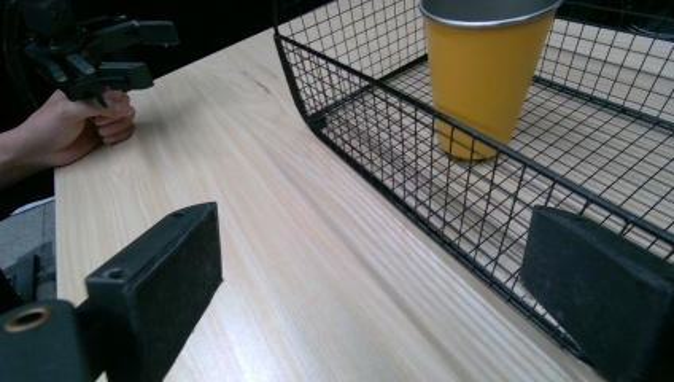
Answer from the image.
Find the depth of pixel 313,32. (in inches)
21.4 inches.
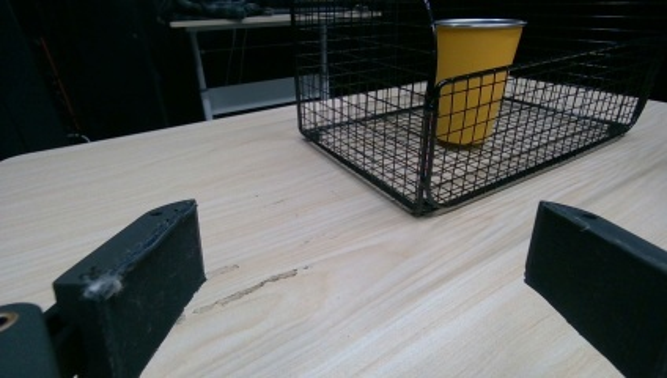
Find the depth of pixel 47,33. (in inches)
55.4 inches.
